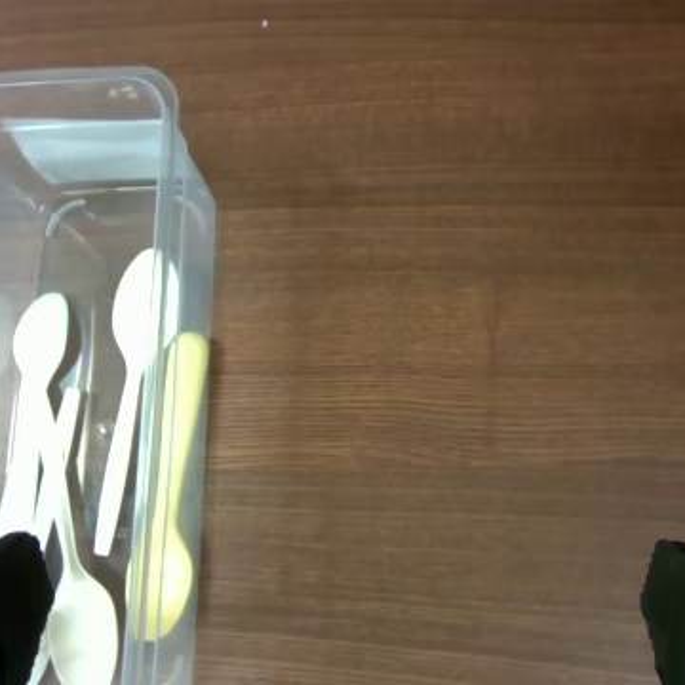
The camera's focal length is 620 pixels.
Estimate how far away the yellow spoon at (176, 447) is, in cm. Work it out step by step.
Real span ≈ 15.7 cm
Edge pixels: (152, 640), (191, 333)
Span in pixels = √((191 - 152)² + (640 - 333)²) = 309 px
Distance = focal length · real span / span in pixels = 620 · 15.7 / 309 = 31.5 cm
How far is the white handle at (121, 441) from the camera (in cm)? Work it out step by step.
Real span ≈ 10.1 cm
Edge pixels: (100, 555), (135, 369)
Span in pixels = √((135 - 100)² + (555 - 369)²) = 189 px
Distance = focal length · real span / span in pixels = 620 · 10.1 / 189 = 33.1 cm
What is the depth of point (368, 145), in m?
0.373
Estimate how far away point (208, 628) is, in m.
0.322
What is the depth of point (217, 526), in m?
0.332
